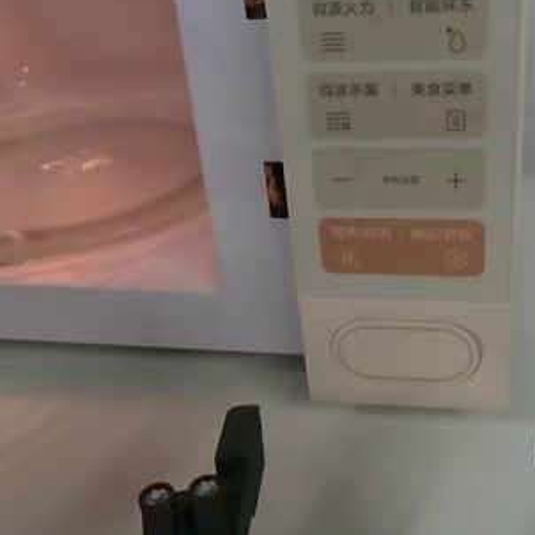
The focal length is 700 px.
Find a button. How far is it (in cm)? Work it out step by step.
Position in the image: (404, 351)
Endpoints: (331, 349), (480, 353)
Size in pixels = √((480 − 331)² + (353 − 349)²) = 149 px
Physical size ≈ 5.7 cm
Depth = focal length × physical size / size in pixels = 700 × 5.7 / 149 = 26.8 cm
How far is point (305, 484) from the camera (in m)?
0.26
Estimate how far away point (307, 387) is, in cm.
31.1
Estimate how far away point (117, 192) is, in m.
0.40
